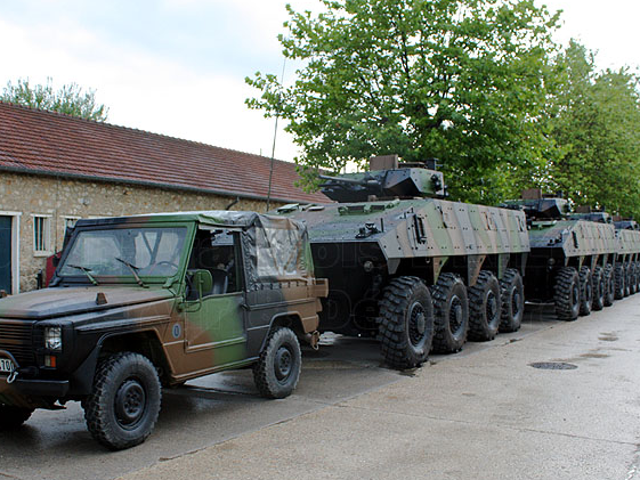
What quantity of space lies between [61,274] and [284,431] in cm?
243

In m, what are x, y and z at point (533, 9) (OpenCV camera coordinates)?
(4.96, -5.36, 16.99)

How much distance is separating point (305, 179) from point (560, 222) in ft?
20.4

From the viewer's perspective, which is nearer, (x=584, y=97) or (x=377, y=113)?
(x=377, y=113)

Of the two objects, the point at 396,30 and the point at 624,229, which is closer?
the point at 396,30

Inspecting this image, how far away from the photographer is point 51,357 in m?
5.05

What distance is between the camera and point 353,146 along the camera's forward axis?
642 inches

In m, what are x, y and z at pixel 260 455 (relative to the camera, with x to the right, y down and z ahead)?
(-0.44, 1.58, 5.34)

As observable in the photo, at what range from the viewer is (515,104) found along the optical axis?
16.1m

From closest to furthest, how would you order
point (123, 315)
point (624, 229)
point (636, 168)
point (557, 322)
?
1. point (123, 315)
2. point (557, 322)
3. point (624, 229)
4. point (636, 168)

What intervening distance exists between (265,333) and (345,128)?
1011 centimetres

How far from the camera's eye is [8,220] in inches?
652

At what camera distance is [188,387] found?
807cm

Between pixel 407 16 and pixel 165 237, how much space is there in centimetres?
1171

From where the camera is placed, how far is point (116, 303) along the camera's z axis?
5.41 m

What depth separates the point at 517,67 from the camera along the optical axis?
1603 cm

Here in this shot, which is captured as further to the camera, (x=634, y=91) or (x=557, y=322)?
(x=634, y=91)

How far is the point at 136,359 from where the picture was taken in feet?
18.0

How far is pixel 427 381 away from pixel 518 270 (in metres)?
6.82

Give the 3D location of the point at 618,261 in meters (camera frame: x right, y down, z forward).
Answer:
(9.21, 0.67, 22.53)

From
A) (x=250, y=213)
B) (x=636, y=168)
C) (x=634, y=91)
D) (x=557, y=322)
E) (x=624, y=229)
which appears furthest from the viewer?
(x=634, y=91)

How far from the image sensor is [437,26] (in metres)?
16.4

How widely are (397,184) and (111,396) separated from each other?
7430 mm
